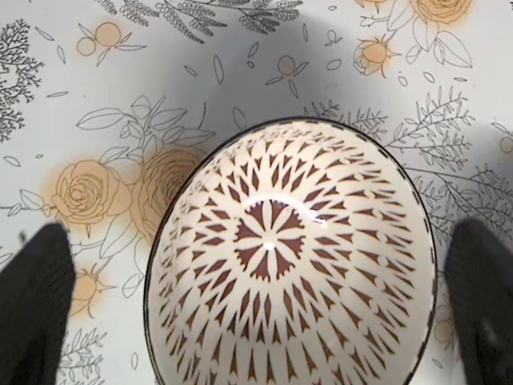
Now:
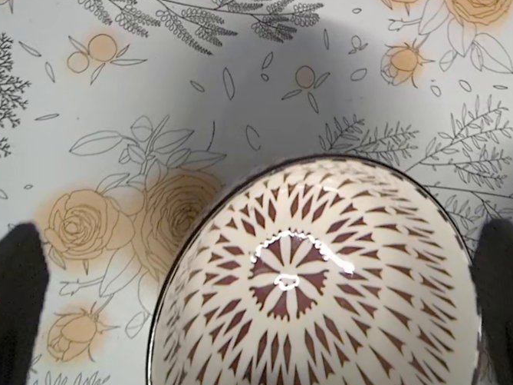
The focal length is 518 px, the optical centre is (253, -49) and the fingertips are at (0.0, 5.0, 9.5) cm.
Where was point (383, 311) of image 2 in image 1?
[353, 271]
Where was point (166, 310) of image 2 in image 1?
[157, 270]
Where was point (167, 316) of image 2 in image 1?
[159, 274]
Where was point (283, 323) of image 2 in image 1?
[264, 284]
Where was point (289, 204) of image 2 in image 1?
[270, 173]
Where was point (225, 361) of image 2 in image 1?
[212, 313]
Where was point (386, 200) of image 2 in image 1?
[355, 166]
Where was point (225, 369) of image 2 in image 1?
[212, 319]
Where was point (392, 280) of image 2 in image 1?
[361, 243]
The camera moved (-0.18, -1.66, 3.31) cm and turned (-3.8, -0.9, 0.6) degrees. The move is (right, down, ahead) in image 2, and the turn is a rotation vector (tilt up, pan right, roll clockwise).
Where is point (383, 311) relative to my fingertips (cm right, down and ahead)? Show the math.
In image 1: (353, 271)
Lens distortion: small
With the camera's turn undone = (353, 271) rotated by (3.8, 0.9, -0.6) degrees = (361, 225)
Shift in y = 225 - 311 = -86 px
Pixels from centre = 225 - (-49) = 274 px
Depth = (focal length * move down - pixels from centre * move ahead) / shift = (518 * (-1.66) - 274 * 3.31) / (-86) = (-859.88 - 906.94) / (-86) = -1766.82 / (-86) = 20.5 cm
Right of the camera ~ 5.1 cm
Down from the camera ~ 13.3 cm
From the fingertips = (right, down, depth) - fingertips = (5.1, 13.3, 20.5) - (0.0, 5.0, 9.5) = (5.1, 8.3, 11.0) cm
Would closing now pinch that exact spot? no
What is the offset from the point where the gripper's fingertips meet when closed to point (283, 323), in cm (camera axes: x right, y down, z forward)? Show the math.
In image 1: (264, 284)
Lens distortion: small
With the camera's turn undone = (264, 284) rotated by (3.8, 0.9, -0.6) degrees = (275, 237)
Shift in y = 237 - 323 = -86 px
Pixels from centre = 237 - (-49) = 286 px
Depth = (focal length * move down - pixels from centre * move ahead) / shift = (518 * (-1.66) - 286 * 3.31) / (-86) = (-859.88 - 946.66) / (-86) = -1806.54 / (-86) = 21.0 cm
Right of the camera ~ 1.2 cm
Down from the camera ~ 14.1 cm
From the fingertips = (right, down, depth) - fingertips = (1.2, 14.1, 21.0) - (0.0, 5.0, 9.5) = (1.2, 9.1, 11.5) cm
Would closing now pinch that exact spot? no
